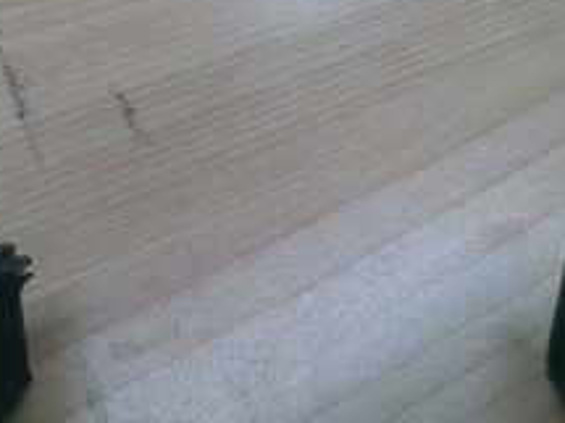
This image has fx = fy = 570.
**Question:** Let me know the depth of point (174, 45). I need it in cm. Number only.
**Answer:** 13

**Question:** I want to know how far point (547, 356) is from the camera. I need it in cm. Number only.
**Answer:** 10

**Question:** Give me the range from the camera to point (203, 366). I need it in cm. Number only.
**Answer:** 10

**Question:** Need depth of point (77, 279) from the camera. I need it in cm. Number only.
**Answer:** 10

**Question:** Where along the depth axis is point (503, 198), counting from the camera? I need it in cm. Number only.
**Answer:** 12

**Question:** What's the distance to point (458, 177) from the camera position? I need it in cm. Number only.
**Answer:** 12

